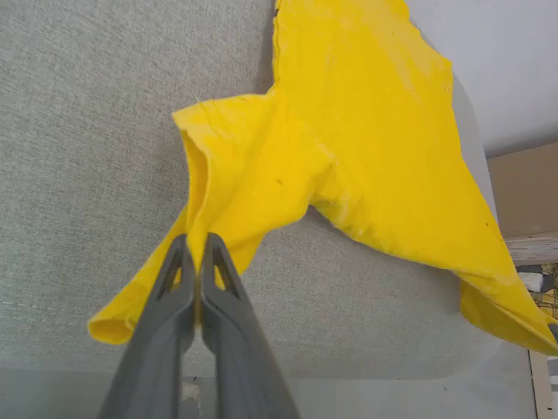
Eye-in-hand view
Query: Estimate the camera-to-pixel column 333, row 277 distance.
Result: 11.4 inches
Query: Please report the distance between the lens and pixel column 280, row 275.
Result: 9.8 inches
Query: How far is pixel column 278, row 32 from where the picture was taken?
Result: 9.1 inches
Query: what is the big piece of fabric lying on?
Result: the yellow cloth is lying on a grey surface.
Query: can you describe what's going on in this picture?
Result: a dark gripper reaches in from the bottom of the frame, with its tips at a bright yellow cloth. the cloth is spread in folds over a grey surface and hangs over the edge on the right. there's something brown and boxy off to the right side.
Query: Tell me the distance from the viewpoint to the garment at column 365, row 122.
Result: 11.7 inches
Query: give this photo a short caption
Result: gripper at a yellow cloth
